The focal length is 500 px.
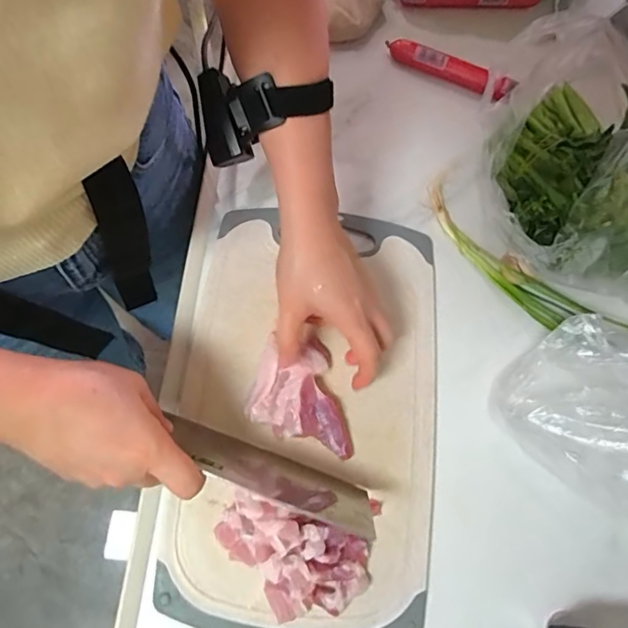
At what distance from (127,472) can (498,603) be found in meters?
0.299

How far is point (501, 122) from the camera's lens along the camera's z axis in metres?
0.436

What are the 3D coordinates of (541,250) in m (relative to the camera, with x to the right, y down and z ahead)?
(0.181, -0.053, 0.400)

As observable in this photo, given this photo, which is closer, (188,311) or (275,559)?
(275,559)

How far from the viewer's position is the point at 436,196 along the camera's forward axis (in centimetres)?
49.2

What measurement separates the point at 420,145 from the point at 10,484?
1.169 m

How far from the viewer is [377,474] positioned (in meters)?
0.419

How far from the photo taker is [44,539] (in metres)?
1.142

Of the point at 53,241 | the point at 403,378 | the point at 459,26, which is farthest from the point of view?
the point at 459,26

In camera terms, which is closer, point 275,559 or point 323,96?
point 323,96

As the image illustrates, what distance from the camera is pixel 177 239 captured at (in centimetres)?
50.8

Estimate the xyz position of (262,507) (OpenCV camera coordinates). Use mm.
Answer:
(-39, 141, 391)

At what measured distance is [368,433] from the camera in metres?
0.427

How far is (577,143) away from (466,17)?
0.259 meters

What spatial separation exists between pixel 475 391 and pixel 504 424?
45 millimetres

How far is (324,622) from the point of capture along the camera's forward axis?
38.8cm

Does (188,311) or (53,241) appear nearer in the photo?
(53,241)

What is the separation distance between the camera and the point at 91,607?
110.5 cm

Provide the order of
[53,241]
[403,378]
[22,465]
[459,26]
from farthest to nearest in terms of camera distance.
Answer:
[22,465] → [459,26] → [403,378] → [53,241]

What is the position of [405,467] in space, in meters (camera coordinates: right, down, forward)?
(0.074, 0.121, 0.424)

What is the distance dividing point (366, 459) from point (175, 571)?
0.166 m

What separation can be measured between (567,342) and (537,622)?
0.212m

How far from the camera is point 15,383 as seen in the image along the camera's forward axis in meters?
0.278
